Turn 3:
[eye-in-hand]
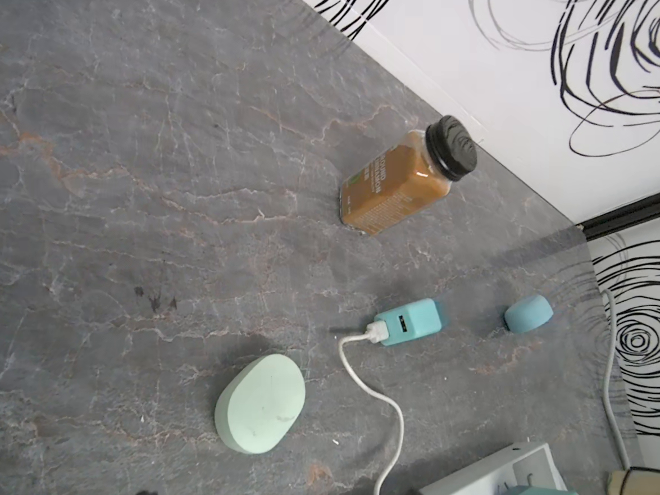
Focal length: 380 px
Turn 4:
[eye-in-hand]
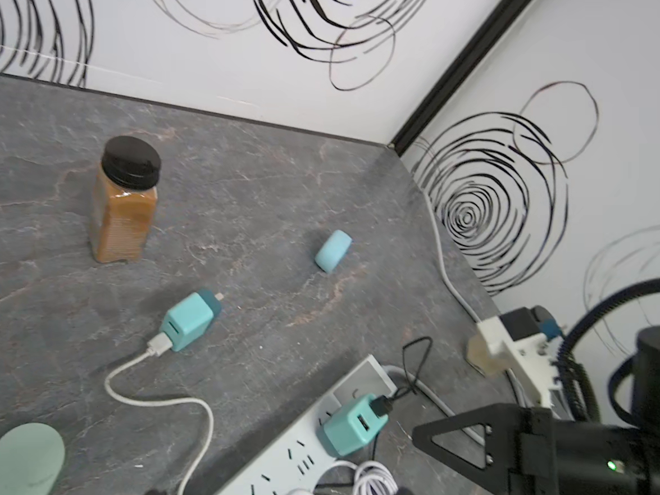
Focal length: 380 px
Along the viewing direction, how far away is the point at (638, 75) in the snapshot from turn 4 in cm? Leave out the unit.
62.0
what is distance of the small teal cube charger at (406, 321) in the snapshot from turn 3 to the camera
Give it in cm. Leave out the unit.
30.3
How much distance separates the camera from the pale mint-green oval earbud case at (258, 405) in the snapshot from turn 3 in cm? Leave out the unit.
20.2
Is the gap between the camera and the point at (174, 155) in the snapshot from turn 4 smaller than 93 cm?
yes
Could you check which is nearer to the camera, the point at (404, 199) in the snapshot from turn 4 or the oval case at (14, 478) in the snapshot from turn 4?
oval case at (14, 478) in the snapshot from turn 4
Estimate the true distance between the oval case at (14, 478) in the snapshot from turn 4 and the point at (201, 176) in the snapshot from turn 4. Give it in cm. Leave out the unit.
34.9
